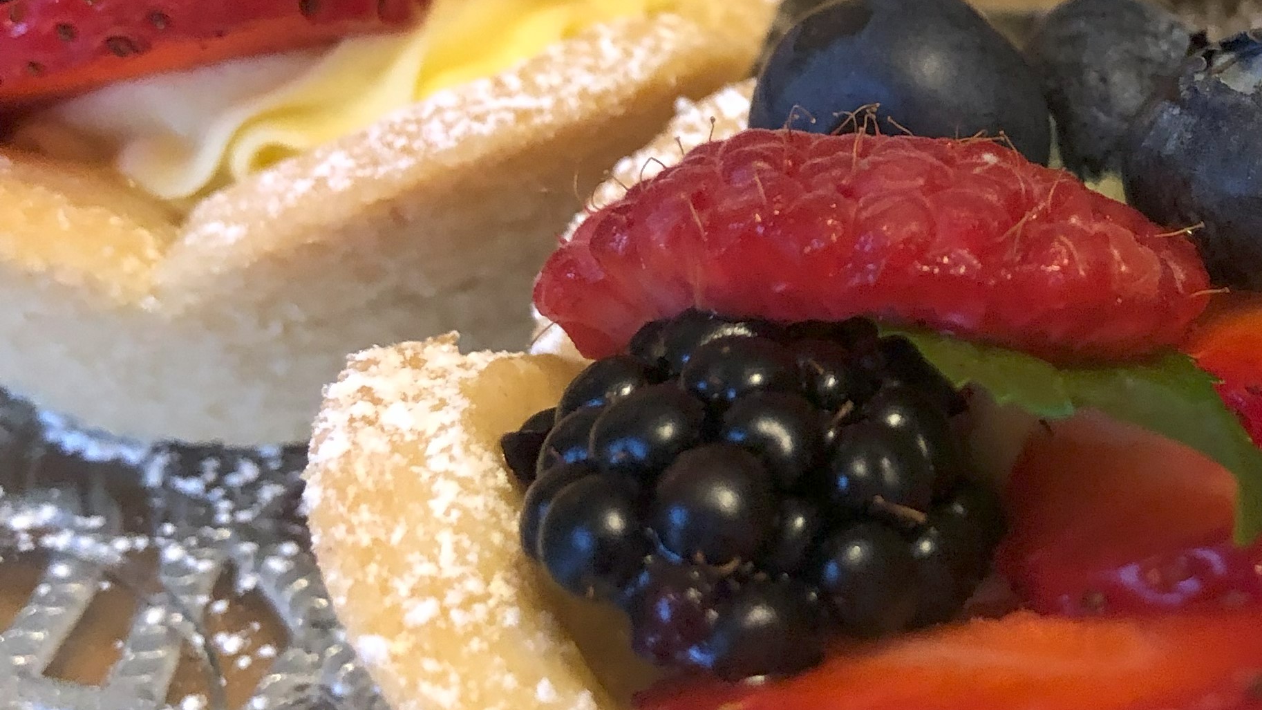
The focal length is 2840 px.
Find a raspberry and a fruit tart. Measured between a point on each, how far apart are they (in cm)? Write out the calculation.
Raspberry: at (879, 247), depth ≈ 12.8 cm
Fruit tart: at (1144, 601), depth ≈ 12.8 cm
Gap in the image plane ≈ 2.0 cm
Depth gap = 12.8 - 12.8 = 0.0 cm
Distance = √(gap in the image plane² + depth gap²) = √(2.0² + 0.0²) = 2.0 cm
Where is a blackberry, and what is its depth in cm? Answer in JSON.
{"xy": [756, 489], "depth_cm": 12.3}
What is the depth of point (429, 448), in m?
0.142
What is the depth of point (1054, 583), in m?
0.130
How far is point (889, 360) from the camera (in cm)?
13.0
